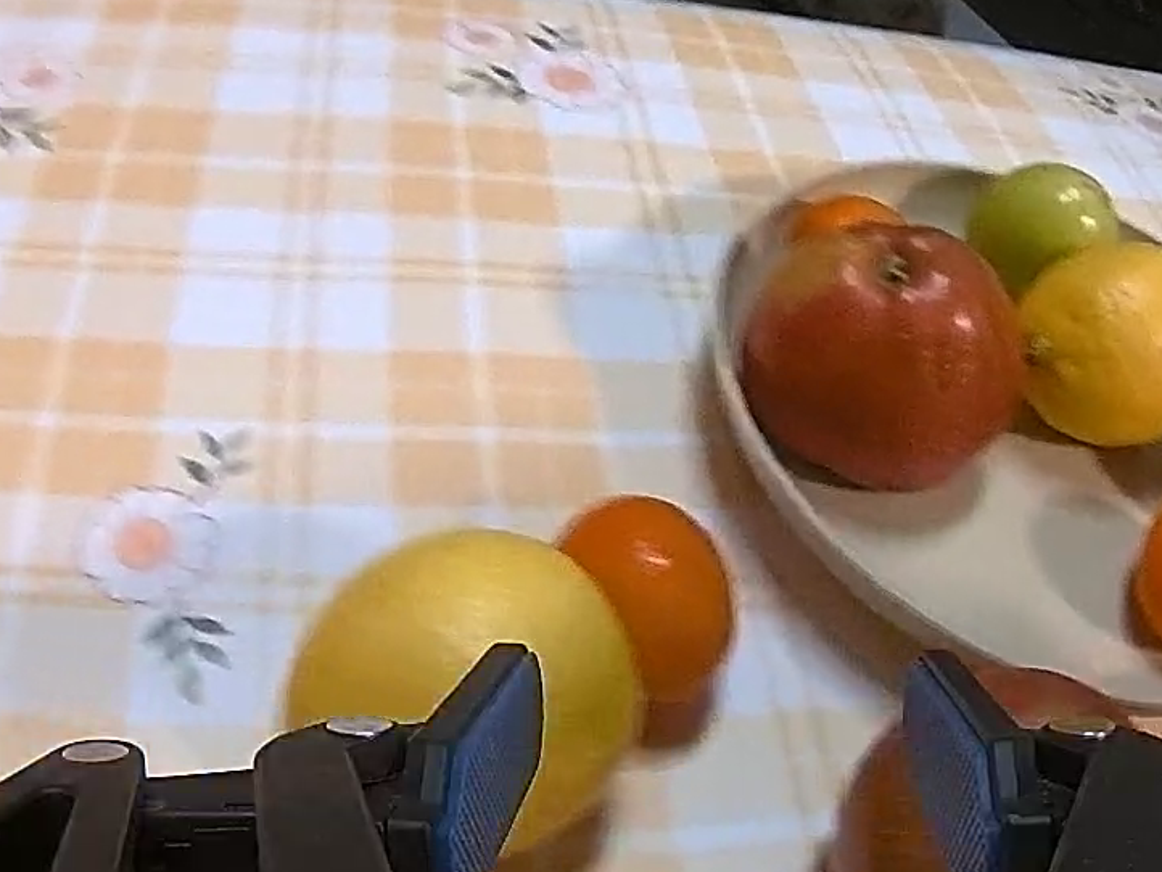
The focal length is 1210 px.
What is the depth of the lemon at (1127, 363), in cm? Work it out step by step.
Actual size ≈ 5.3 cm
Opposite edges: (1116, 243), (1136, 444)
Size in the image = √((1136 − 1116)² + (444 − 243)²) = 202 px
Depth = focal length × actual size ÷ size in the image = 1210 × 5.3 ÷ 202 = 31.7 cm
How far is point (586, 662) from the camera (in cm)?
19.4
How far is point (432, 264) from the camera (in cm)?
31.6
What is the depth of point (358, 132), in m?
0.35
